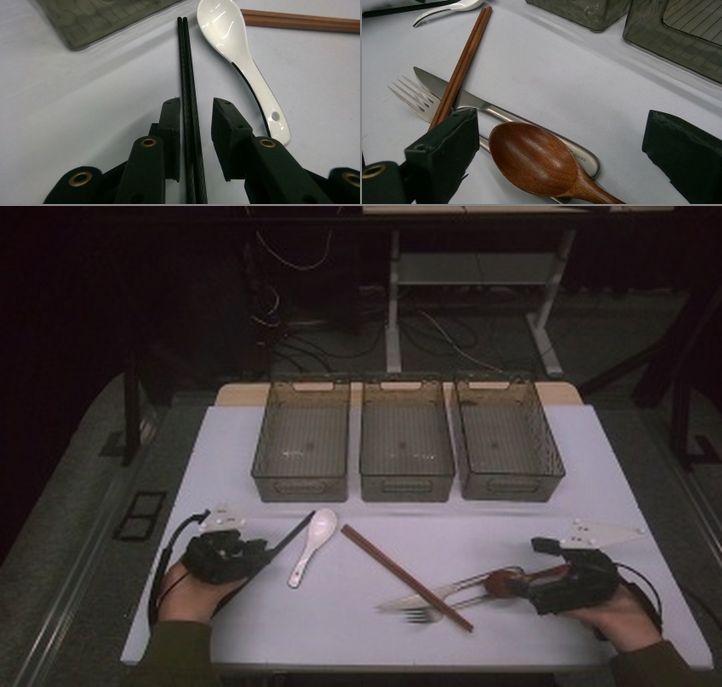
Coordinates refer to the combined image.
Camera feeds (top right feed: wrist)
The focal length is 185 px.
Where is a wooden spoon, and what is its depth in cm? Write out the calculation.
Location: (532, 156)
Endpoints: (531, 193), (572, 152)
Apparent size = sqrt((572 - 531)**2 + (193 - 152)**2) = 58 px
Physical size ~ 3.6 cm
Depth = focal length * physical size / apparent size = 185 * 3.6 / 58 = 11.5 cm
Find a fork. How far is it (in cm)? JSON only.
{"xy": [413, 98], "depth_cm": 19.9}
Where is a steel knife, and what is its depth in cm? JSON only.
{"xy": [489, 109], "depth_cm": 16.9}
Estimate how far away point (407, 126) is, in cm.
17.7
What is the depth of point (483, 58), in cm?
22.5
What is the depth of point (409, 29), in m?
0.301
